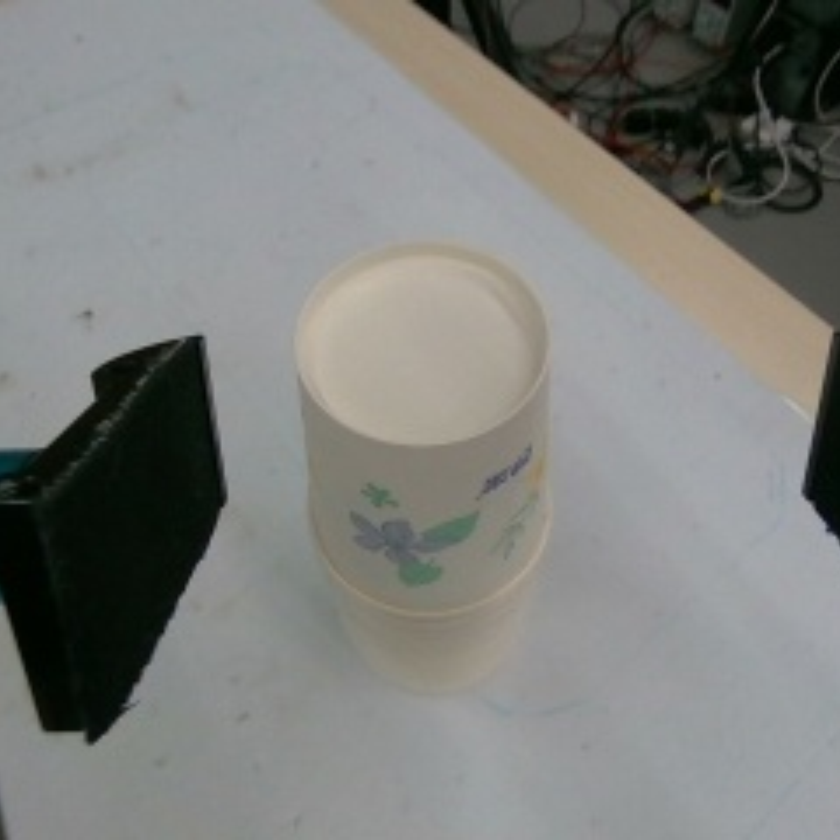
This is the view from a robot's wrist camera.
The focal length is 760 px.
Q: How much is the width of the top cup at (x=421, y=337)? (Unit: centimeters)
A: 5.1cm or so.
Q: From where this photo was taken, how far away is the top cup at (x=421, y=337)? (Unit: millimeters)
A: About 161mm from the camera.
